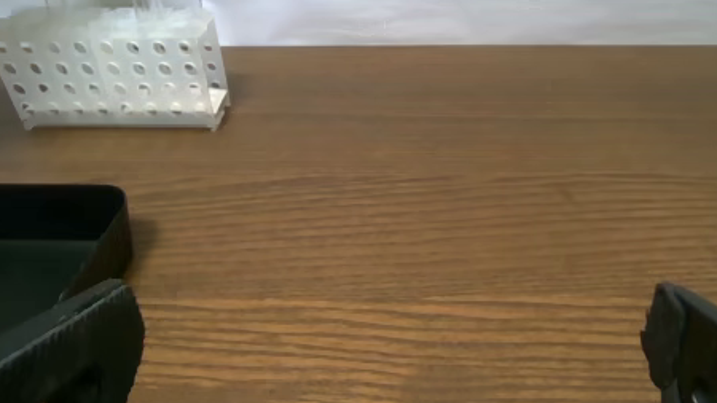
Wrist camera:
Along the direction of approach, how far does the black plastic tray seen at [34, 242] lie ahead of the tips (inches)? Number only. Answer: 6.7
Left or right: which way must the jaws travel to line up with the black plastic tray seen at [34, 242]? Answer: left
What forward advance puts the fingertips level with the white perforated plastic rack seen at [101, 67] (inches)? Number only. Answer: 12.5
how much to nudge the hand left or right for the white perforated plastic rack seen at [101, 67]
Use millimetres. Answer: 266 to the left
